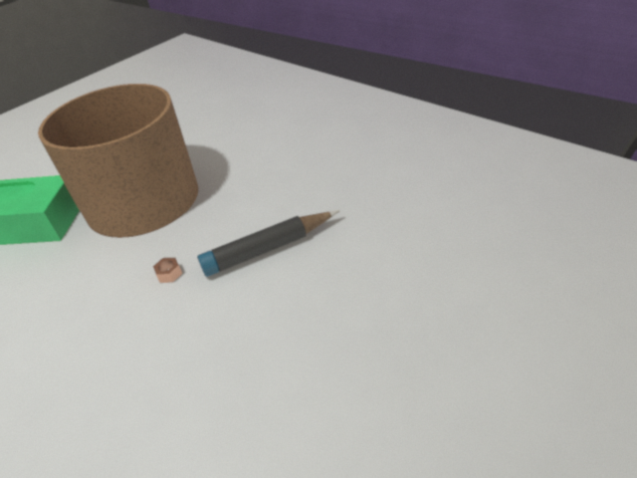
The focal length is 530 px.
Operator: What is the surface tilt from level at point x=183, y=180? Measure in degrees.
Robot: 89°.
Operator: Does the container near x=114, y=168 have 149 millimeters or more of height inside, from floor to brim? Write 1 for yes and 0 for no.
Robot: 0
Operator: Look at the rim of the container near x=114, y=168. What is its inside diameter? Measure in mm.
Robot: 90 millimeters.
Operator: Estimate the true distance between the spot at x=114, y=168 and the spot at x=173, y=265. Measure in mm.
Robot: 77 millimeters.
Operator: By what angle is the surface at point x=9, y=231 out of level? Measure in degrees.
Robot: 90°.
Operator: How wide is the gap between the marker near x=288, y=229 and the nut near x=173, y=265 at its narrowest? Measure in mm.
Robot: 13 millimeters.
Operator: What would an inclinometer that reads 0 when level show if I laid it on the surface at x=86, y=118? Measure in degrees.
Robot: 89°.
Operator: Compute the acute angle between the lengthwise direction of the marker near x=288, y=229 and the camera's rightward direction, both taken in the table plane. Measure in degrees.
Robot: 26°.
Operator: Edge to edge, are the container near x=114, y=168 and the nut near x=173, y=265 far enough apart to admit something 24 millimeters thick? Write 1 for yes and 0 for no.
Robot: 1
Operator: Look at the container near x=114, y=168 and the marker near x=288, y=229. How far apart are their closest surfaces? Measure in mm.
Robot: 61 millimeters.
